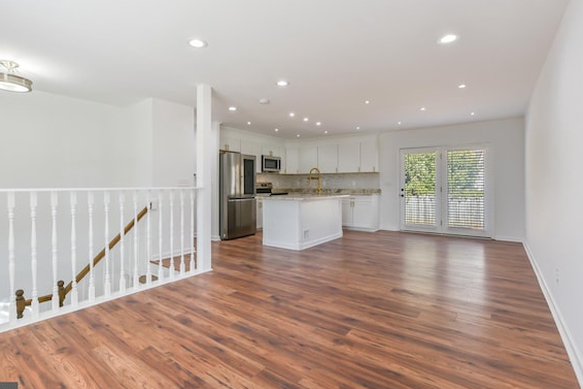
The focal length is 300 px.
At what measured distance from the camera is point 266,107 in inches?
192

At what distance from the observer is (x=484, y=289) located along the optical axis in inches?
130

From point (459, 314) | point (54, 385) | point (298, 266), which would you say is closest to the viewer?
point (54, 385)

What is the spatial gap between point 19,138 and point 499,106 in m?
7.20

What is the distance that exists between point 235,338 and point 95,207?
12.5ft

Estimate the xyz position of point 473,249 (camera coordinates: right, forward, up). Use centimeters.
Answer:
(310, 530, -93)

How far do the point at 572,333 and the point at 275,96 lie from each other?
3811 mm

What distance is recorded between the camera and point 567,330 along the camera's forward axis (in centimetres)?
222

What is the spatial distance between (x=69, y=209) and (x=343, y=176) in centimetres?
626

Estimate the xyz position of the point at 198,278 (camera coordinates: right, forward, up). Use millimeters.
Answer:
(-1138, 3569, -1007)

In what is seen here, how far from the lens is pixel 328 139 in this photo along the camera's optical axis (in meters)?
7.98

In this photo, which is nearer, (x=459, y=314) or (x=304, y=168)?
(x=459, y=314)

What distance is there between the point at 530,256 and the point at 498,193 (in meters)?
1.87

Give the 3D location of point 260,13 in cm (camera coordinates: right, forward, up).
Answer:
(-24, 217, 136)

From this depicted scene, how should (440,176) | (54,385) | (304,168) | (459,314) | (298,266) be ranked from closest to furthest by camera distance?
(54,385) < (459,314) < (298,266) < (440,176) < (304,168)

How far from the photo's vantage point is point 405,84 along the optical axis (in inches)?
149

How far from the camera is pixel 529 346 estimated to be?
2179mm

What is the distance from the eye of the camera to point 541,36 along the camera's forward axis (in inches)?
104

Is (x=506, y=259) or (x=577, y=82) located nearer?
(x=577, y=82)

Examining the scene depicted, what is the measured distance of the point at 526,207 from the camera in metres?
5.29

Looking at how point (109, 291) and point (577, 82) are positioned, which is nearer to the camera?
point (577, 82)

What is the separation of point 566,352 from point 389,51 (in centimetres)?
267

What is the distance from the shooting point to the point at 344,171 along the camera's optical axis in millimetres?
7754
